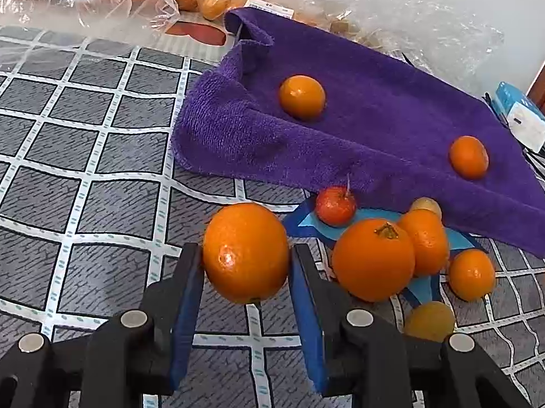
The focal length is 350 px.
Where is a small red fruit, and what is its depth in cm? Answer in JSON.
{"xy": [336, 205], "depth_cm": 18.2}
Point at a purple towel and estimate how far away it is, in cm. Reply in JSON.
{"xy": [389, 124], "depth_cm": 29.7}
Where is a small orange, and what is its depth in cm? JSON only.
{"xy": [470, 276], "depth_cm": 16.2}
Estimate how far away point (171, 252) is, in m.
0.144
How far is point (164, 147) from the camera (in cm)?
18.7
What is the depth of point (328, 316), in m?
0.079
